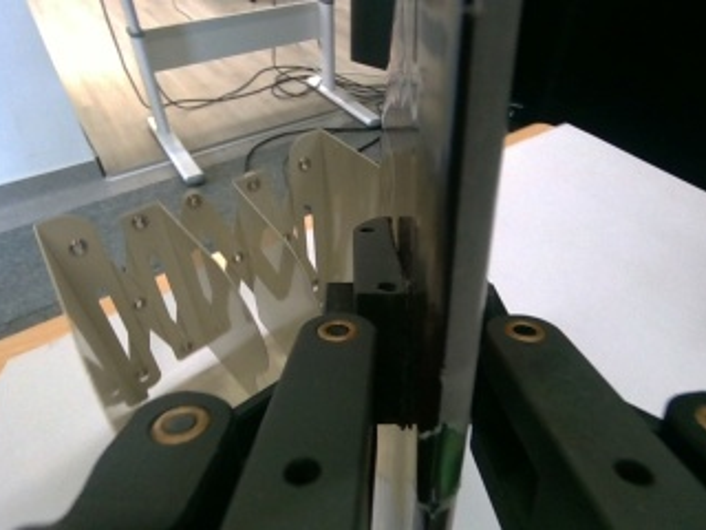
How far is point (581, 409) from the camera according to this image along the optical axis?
2.32 inches

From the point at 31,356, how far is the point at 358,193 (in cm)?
30.8

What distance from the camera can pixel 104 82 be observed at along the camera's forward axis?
230.6 cm

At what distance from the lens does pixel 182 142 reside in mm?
1948

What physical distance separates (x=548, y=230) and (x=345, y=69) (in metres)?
2.242

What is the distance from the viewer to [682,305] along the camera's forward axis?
428 mm

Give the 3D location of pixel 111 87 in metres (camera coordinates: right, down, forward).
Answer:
(-1.125, -0.829, 2.269)

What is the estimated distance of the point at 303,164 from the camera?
328 mm

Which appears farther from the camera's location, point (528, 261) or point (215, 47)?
point (215, 47)

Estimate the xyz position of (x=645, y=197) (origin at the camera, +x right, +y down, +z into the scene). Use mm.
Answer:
(347, -80, 551)

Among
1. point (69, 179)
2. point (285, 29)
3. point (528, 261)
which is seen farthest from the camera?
point (285, 29)

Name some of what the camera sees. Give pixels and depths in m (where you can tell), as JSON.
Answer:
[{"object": "magazine", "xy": [457, 166]}, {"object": "beige zigzag rack", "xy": [193, 290], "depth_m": 0.328}]

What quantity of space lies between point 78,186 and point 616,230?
5.709 ft

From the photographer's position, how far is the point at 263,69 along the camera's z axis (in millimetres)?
2483

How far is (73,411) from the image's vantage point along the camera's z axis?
1.208 feet

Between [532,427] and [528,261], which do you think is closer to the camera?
[532,427]

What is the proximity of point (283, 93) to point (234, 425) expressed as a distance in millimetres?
2406

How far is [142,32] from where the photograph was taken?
165.7cm
